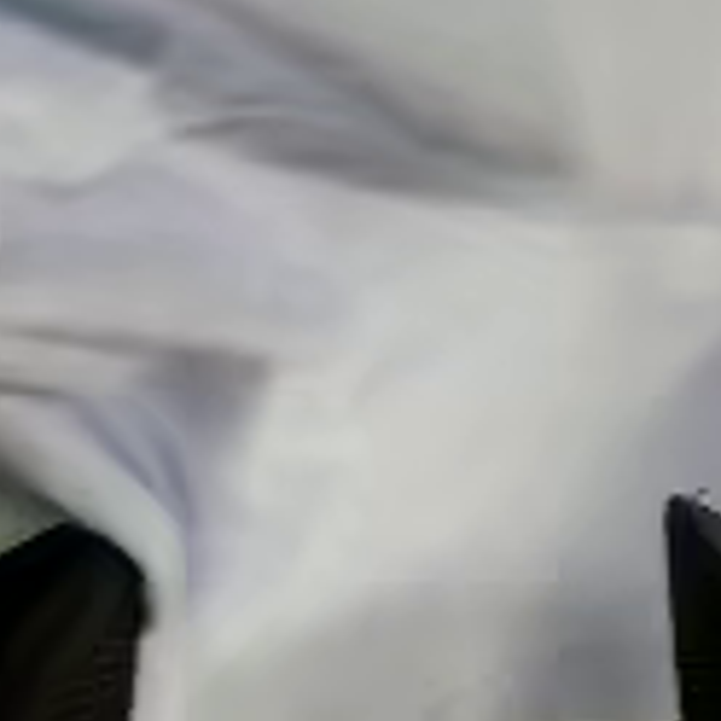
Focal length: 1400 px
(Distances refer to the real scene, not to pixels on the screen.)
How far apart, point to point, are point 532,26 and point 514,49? ~0.003 meters
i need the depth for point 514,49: I'd estimate 0.164 meters.
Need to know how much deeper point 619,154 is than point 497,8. Estimated 0.033 meters.
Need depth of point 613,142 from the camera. 0.188 meters.
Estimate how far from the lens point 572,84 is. I'd estimate 0.175 meters.
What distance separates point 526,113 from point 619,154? Best guess: 0.023 meters.
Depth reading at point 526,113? Roughly 0.174 meters.
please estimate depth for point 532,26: I'd say 0.163 meters.
